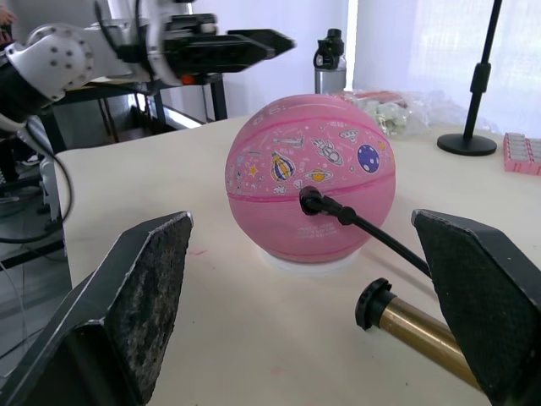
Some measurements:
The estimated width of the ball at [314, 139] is 15.7 cm.
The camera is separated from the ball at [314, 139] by 27.8 cm.
